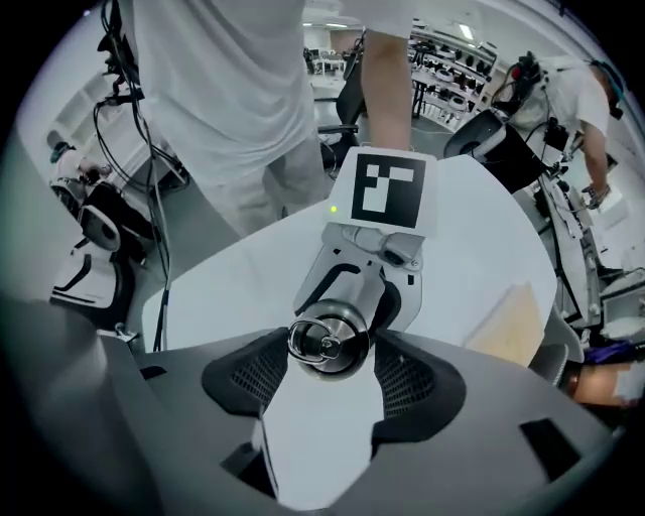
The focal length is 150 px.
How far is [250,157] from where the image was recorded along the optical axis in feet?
1.004

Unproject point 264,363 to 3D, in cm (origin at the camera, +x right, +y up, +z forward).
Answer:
(-3.3, -5.6, 6.6)

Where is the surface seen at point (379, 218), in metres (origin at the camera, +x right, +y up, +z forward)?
(0.035, 0.025, 0.101)

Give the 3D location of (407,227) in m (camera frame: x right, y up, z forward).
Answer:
(0.054, 0.019, 0.096)

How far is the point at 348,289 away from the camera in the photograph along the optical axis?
227mm

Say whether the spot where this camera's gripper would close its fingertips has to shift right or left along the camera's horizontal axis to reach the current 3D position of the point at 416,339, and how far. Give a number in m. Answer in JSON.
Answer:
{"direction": "right", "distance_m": 0.054}

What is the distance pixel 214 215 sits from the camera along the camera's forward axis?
4.320 feet

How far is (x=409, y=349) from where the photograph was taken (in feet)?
0.200

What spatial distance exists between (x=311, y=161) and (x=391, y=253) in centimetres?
43.6

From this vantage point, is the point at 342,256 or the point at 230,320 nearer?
the point at 342,256

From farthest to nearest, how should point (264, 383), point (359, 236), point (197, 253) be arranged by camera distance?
1. point (197, 253)
2. point (359, 236)
3. point (264, 383)

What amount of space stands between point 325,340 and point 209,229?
66.26 inches

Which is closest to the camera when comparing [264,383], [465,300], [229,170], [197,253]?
[264,383]

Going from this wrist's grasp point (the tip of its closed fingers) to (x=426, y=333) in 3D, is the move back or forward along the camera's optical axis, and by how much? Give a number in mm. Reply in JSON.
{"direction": "forward", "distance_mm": 92}

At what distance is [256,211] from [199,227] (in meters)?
1.408

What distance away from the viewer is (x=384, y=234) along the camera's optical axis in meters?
0.112

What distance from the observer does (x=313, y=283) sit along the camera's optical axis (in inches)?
6.05

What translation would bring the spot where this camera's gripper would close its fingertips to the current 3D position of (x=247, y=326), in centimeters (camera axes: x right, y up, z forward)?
(-12.1, -5.9, 10.6)

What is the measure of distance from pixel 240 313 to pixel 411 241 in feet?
0.843

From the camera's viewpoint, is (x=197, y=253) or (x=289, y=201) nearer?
(x=289, y=201)

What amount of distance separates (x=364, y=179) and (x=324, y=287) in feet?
0.356

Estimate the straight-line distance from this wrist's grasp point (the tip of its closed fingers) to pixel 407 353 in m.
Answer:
0.065

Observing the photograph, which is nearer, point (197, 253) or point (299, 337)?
point (299, 337)

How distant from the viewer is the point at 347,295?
0.224 metres

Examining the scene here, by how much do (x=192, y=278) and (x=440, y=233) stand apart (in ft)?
1.624

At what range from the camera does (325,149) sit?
2.553 feet

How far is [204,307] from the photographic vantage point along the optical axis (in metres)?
0.221
